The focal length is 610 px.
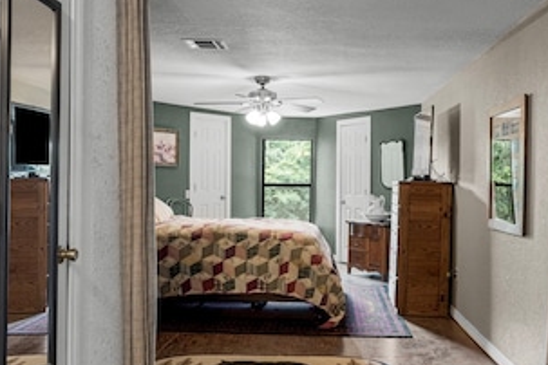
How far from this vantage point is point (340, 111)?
27.6ft

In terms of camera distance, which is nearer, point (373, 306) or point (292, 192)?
point (373, 306)

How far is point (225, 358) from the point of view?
426 cm

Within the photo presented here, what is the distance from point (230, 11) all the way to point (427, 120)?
3325 mm

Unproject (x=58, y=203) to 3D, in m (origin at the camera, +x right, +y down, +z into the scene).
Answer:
(-0.77, 0.08, 2.31)

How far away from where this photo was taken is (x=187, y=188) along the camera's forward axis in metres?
8.42

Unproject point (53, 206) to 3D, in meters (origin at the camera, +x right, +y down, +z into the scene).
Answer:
(-0.77, 0.09, 2.26)

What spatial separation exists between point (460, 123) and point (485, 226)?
1.26 meters

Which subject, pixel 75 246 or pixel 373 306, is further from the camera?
pixel 373 306

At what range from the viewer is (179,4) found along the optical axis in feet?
12.3

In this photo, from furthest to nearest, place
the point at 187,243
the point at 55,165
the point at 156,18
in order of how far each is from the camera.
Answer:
the point at 187,243 → the point at 156,18 → the point at 55,165

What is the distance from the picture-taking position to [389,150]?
8006 mm

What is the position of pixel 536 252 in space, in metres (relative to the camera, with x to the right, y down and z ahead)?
(1.58, 0.42, 3.53)

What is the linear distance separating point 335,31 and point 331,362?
7.51 feet

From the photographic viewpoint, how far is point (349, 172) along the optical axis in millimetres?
8689

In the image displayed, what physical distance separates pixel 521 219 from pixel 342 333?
189 centimetres

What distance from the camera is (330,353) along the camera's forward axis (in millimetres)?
4401

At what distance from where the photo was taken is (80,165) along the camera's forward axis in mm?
2485

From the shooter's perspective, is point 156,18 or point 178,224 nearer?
point 156,18

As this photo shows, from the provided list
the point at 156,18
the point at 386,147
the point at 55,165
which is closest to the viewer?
the point at 55,165

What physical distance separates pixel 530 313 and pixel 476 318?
127cm

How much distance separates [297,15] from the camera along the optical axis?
12.7 ft

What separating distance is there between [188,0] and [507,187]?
239 centimetres
